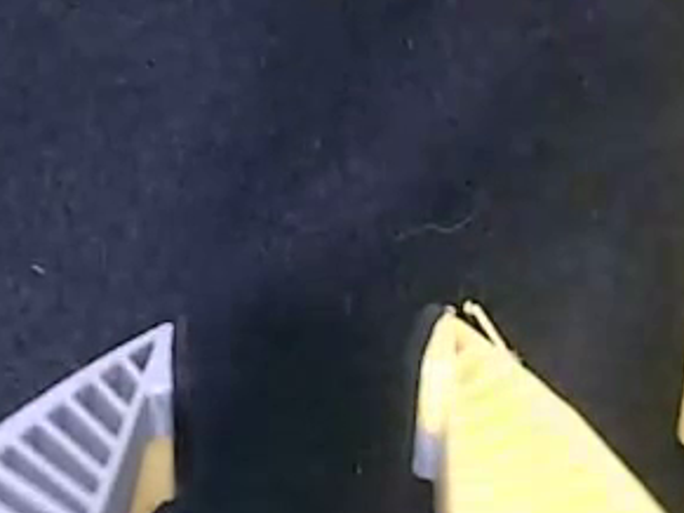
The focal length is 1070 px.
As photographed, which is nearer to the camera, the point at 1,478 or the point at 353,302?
the point at 1,478

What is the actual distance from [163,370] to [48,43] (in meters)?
0.046

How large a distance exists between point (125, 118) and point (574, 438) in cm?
6.6

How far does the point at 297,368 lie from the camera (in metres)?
0.137

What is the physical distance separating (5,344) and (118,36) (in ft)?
0.138

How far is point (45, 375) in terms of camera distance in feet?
0.442

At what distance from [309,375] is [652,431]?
0.044 meters

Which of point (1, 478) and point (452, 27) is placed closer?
point (1, 478)

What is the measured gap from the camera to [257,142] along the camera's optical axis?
0.135 meters

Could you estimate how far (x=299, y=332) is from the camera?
0.137m

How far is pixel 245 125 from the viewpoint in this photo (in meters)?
0.135

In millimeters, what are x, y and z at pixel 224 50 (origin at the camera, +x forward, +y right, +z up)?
(134, -15, 26)

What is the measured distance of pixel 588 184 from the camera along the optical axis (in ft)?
0.458

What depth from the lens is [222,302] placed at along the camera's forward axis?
0.136 metres

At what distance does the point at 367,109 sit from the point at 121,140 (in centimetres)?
3.2

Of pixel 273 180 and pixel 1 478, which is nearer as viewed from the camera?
pixel 1 478

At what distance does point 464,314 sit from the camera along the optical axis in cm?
13.9

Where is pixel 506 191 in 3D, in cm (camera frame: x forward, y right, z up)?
(13.9, 2.1, 0.8)

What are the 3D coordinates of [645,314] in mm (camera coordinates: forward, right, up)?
(141, 38, -7)

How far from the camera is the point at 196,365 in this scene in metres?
0.136

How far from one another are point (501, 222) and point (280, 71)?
34mm
